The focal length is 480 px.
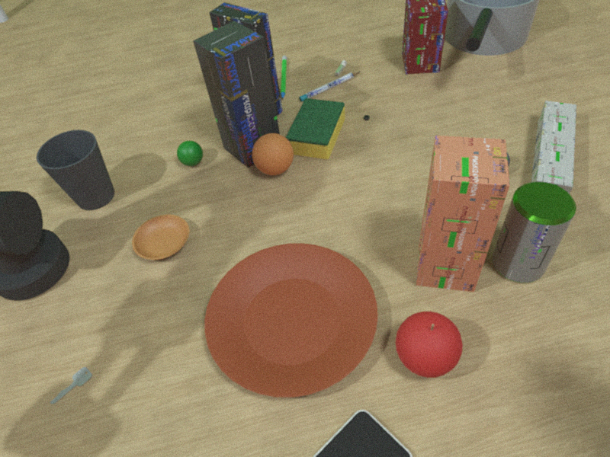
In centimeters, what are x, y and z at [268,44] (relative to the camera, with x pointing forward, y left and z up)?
(77.4, 5.8, 29.6)

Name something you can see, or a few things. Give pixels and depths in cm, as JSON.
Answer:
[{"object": "box", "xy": [238, 87], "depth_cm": 68.6}, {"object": "ball", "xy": [272, 154], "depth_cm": 72.8}]

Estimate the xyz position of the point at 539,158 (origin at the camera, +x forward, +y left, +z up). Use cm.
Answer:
(69.1, -33.7, 10.1)

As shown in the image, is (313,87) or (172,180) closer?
(172,180)

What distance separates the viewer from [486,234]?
1.708 feet

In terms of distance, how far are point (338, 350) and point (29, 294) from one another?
42.6cm

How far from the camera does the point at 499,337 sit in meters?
0.567

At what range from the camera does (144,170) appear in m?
0.813

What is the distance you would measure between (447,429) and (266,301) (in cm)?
25.9

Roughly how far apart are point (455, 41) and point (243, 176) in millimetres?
522

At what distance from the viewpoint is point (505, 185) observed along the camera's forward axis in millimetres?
461

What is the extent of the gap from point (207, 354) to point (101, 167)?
340 millimetres

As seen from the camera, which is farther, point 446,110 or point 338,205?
point 446,110

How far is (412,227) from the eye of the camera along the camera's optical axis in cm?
68.3

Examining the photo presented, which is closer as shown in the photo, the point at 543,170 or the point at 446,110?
the point at 543,170

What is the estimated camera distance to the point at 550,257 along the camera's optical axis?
0.575 meters

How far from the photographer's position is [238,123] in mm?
725

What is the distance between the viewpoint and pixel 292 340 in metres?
0.584
